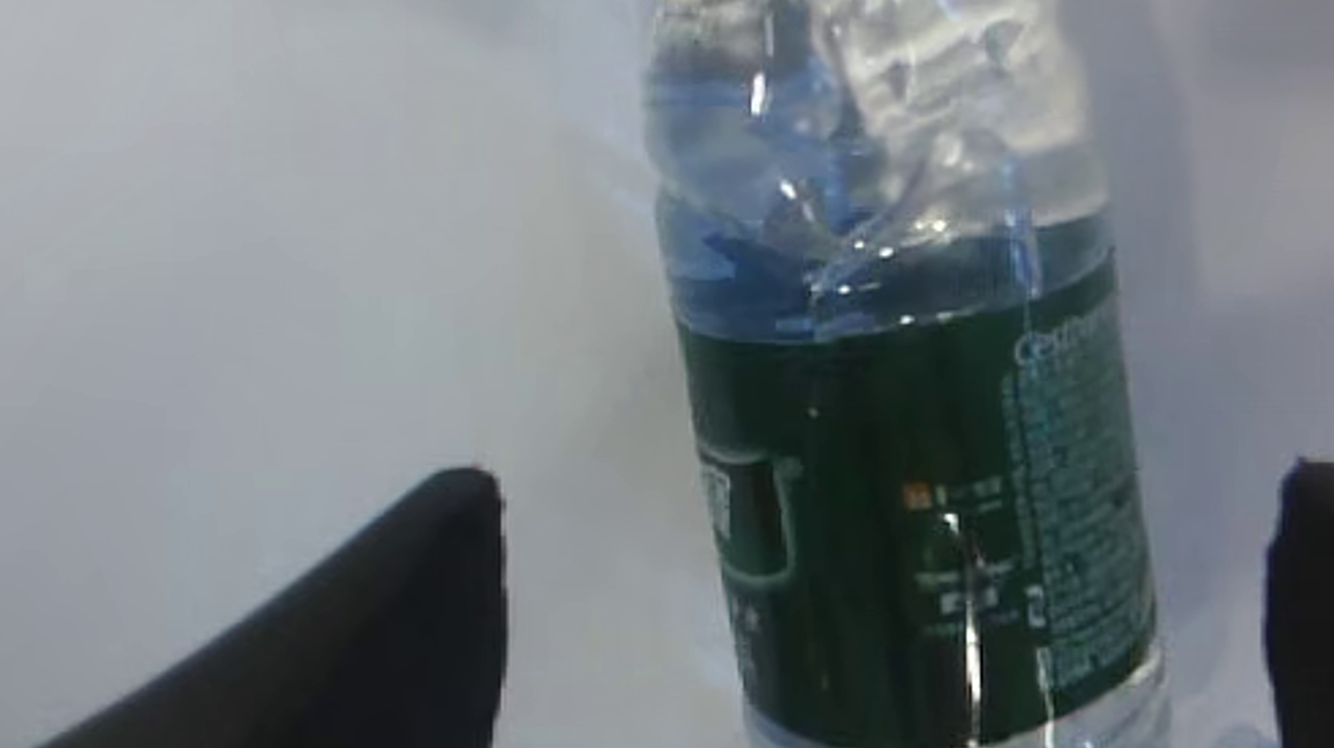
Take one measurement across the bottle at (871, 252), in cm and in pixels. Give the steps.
Physical span ≈ 5.7 cm
Edges: (667, 277), (1105, 224)
Apparent span = √((1105 - 667)² + (277 - 224)²) = 441 px
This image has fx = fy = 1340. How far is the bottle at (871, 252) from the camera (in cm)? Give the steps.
Distance = focal length × physical span / apparent span = 1340 × 5.7 / 441 = 17.3 cm
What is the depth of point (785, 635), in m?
0.170
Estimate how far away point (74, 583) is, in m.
0.205
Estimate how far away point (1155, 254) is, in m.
0.222
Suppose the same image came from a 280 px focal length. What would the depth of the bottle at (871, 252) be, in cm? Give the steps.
Distance = focal length × physical span / apparent span = 280 × 5.7 / 441 = 3.6 cm
